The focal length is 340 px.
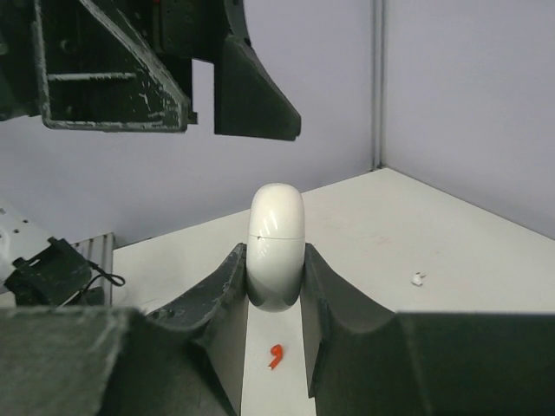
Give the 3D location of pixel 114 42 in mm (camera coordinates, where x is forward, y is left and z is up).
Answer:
(149, 73, 75)

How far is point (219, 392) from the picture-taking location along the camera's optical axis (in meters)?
0.070

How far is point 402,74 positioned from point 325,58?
186 millimetres

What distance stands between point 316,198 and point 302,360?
44.5cm

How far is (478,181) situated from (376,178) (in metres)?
0.237

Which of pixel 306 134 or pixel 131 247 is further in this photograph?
pixel 306 134

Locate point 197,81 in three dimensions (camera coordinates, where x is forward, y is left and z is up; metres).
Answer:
(0.706, 0.171, 0.272)

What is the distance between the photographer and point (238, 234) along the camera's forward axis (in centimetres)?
69.4

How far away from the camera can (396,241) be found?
23.93 inches

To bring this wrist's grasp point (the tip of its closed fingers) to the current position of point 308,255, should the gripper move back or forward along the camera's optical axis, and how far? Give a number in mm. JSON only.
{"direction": "back", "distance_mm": 24}

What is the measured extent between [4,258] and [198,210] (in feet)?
1.508

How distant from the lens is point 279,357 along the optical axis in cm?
41.6

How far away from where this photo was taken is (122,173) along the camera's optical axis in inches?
28.52

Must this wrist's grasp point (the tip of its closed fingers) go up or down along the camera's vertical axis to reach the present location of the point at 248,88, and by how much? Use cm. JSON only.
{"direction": "up", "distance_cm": 9.4}

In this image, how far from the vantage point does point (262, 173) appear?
0.856 m

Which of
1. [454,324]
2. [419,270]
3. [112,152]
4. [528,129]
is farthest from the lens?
[112,152]

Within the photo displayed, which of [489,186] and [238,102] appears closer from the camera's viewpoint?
[238,102]

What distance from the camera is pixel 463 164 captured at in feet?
2.310

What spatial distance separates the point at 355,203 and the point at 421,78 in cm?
31.2

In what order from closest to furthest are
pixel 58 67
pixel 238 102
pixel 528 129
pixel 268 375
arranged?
pixel 58 67 < pixel 238 102 < pixel 268 375 < pixel 528 129

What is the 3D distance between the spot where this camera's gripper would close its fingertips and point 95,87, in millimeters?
117

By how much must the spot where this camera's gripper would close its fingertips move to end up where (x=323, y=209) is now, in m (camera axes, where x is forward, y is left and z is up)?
(0.597, -0.099, 0.020)

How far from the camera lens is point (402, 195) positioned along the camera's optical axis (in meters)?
0.756

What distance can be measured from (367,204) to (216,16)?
0.575 meters

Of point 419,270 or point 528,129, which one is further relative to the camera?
point 528,129

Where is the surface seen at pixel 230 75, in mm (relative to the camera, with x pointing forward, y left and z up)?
(221, 32, 88)

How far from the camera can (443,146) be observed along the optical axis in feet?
2.435
